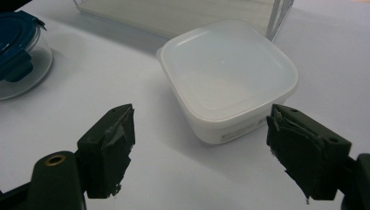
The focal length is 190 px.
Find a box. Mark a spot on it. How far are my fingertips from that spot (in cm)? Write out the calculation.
Where the fingertips would meet: at (199, 115), depth ≈ 11.2 cm
Box: at (227, 74), depth ≈ 18.3 cm
Forward = object depth - fingertip depth = 18.3 - 11.2 = 7.1 cm
Right of the fingertips ≈ 3.2 cm
Down from the fingertips ≈ -3.5 cm
Straight-line distance = sqrt(forward^2 + right^2 + down^2) = sqrt(7.1^2 + 3.2^2 + (-3.5)^2) = 8.5 cm
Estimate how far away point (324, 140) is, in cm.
6.5
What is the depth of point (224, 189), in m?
0.190
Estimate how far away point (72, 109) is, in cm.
26.9
